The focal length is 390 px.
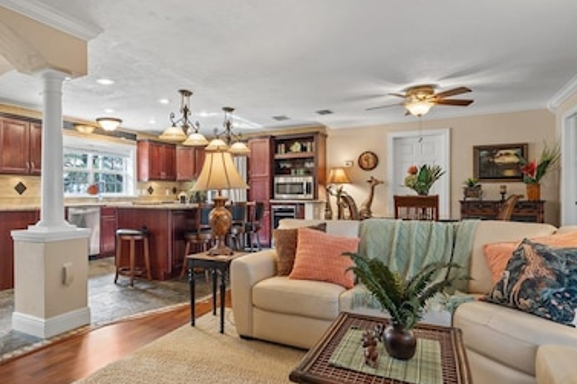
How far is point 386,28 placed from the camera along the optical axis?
11.0 feet

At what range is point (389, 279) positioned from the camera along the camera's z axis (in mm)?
1587

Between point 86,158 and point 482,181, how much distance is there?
22.5 ft

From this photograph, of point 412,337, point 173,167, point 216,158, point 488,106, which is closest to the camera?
point 412,337

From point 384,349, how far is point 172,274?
377cm

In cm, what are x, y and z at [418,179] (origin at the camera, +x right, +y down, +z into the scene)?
(155, -16, 521)

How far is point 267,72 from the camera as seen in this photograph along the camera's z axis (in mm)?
4327

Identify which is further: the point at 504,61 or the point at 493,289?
the point at 504,61

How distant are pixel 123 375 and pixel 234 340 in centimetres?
91

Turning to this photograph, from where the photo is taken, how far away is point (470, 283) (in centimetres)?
294

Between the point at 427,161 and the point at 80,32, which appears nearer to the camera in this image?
the point at 80,32

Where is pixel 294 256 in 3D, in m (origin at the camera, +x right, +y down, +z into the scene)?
(0.01, 0.52, 3.18)

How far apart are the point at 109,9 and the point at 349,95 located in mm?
3592

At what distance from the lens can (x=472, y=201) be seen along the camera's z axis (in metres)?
6.50

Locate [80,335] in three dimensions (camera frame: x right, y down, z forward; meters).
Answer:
(-1.65, 1.14, 2.80)

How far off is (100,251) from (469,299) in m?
5.72

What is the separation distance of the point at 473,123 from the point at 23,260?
6.82 m

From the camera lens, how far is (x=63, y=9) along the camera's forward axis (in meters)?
2.57

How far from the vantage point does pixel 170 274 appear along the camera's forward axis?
482 centimetres

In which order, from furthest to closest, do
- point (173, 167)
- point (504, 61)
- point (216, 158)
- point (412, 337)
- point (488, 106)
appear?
point (173, 167) > point (488, 106) > point (504, 61) > point (216, 158) > point (412, 337)

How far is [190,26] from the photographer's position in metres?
3.01

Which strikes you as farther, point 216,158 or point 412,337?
point 216,158

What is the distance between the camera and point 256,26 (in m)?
3.11
